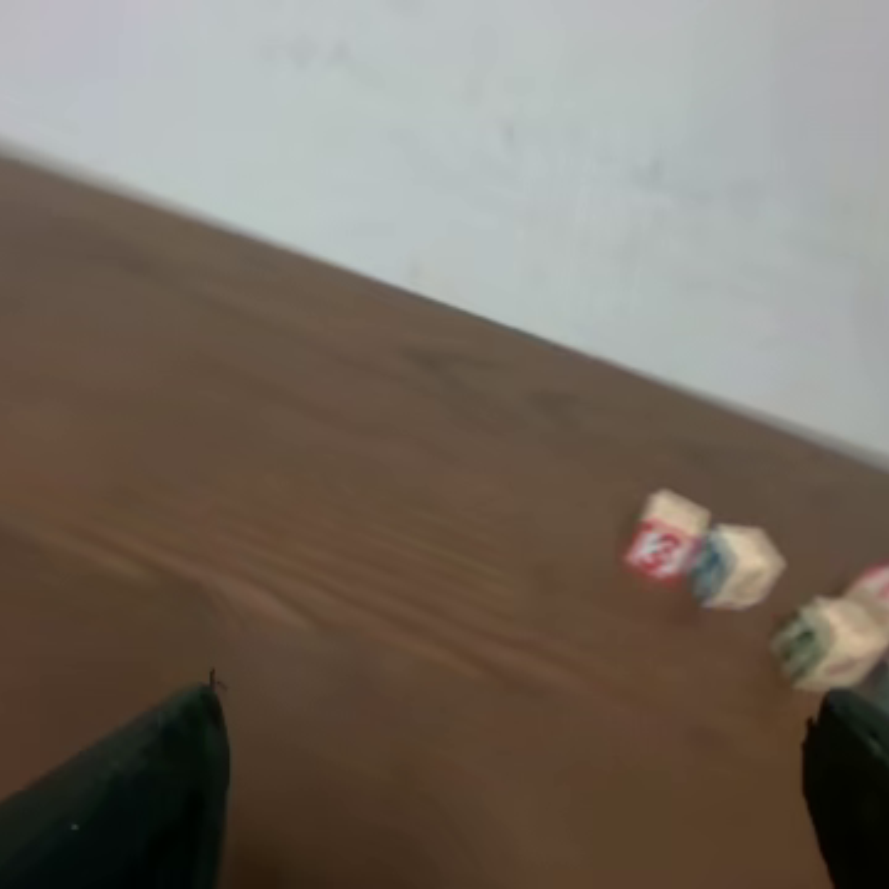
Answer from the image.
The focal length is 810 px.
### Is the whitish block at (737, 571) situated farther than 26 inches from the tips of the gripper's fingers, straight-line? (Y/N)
N

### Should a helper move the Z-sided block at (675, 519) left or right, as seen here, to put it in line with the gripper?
left

